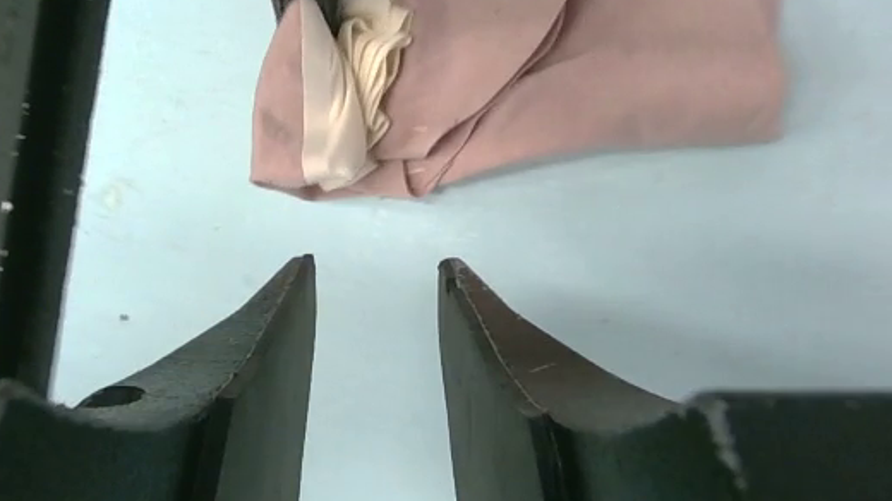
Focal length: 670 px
Is the claw hovering to the right of the soft pale pink-beige cloth underwear at [606, 21]? Write 1 for yes and 0 for no.

0

If the gripper's fingertips can go 40 mm, is the cream cloth at [350, 69] too far away to reach in a straight line? Write 1 for yes and 0 for no.

1

Does a forward move of 170 mm leave the gripper's fingertips short of the soft pale pink-beige cloth underwear at [606, 21]? Write 1 for yes and 0 for no.

0

